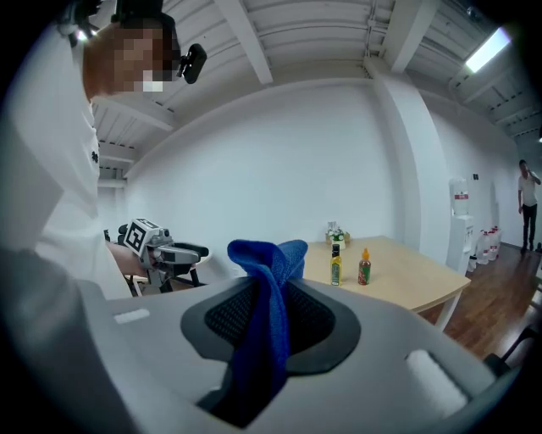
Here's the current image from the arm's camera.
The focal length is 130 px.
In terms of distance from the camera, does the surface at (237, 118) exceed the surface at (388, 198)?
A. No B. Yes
B
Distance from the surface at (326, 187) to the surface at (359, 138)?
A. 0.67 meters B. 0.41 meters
A
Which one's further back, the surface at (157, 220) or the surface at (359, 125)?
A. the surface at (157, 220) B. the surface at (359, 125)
A
